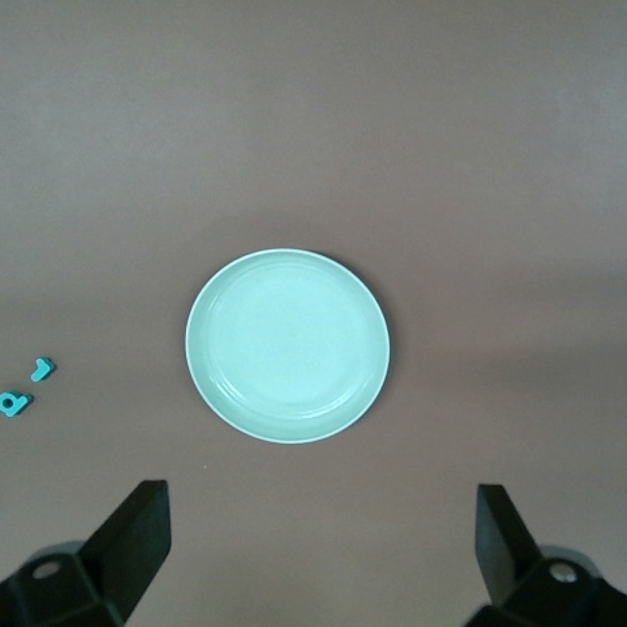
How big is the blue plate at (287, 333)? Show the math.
Real span: about 19.8 cm
Opposite edges: (186, 346), (389, 346)
Span in pixels = 389 - 186 = 203 px
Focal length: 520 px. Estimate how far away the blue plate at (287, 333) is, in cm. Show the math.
Distance = focal length * real span / span in pixels = 520 * 19.8 / 203 = 50.7 cm
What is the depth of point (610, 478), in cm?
55.7
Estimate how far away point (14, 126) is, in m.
0.489
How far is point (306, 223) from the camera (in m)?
0.503
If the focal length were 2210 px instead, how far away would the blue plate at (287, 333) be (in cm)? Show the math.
Distance = focal length * real span / span in pixels = 2210 * 19.8 / 203 = 215.6 cm
